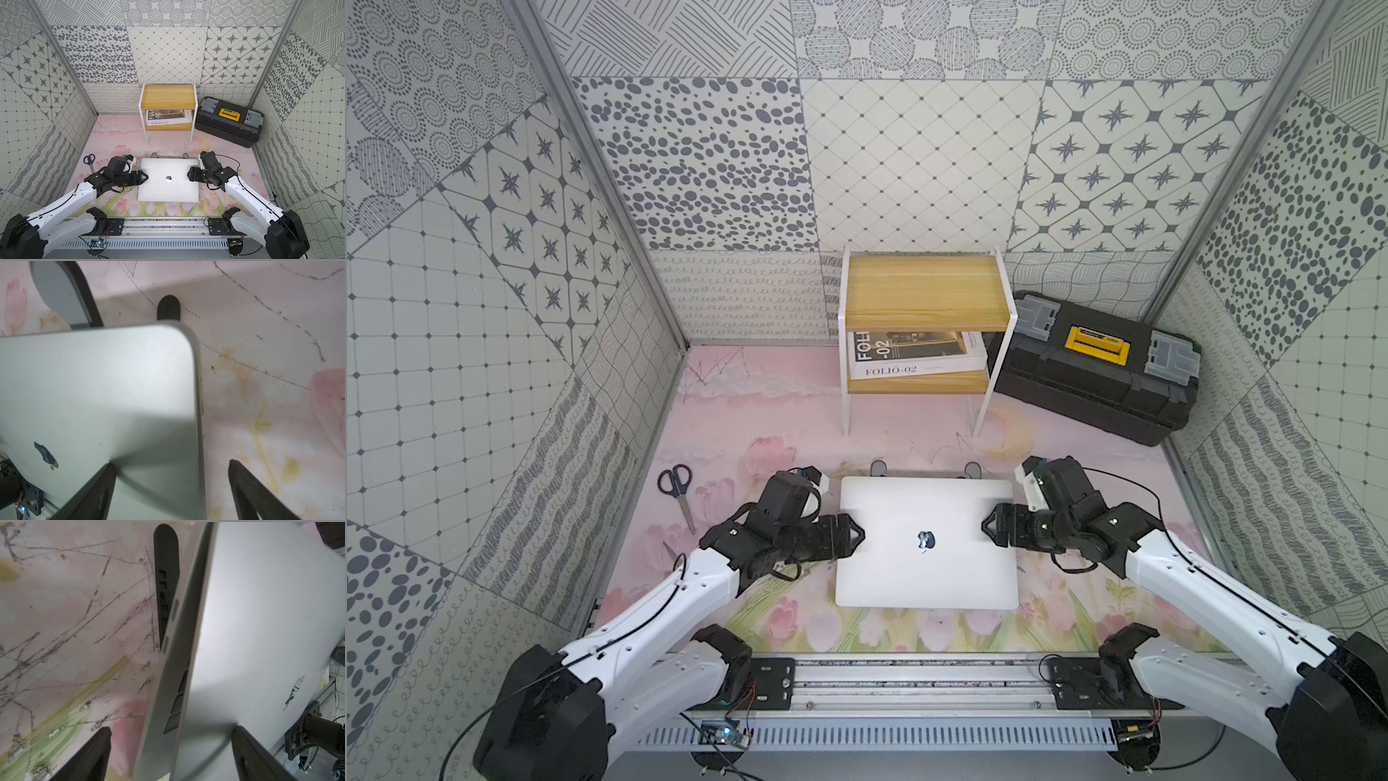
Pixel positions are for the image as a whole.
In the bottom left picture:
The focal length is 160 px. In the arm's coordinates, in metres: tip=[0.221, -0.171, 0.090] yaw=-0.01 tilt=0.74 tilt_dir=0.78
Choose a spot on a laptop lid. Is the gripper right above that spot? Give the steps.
Laptop lid: at (267, 617)
Spot straight below the gripper: (172, 735)
Error right in the image ≈ 0.020 m
Error up in the image ≈ 0.061 m
Image right, in the arm's axes = (cos(yaw), sin(yaw)) = (cos(-0.01), sin(-0.01)) = (1.000, -0.010)
Image up, in the arm's axes = (-sin(yaw), cos(yaw)) = (0.010, 1.000)
Move = error right × image right + error up × image up = 0.020 × (1.000, -0.010) + 0.061 × (0.010, 1.000) = (0.021, 0.061) m
Goal = tip + move = (0.221, -0.171) + (0.021, 0.061) = (0.242, -0.110) m
Distance to move = √(0.021² + 0.061²) = 0.065 m
Lined up (within 0.02 m)? 0.065 ≥ 0.02, so no
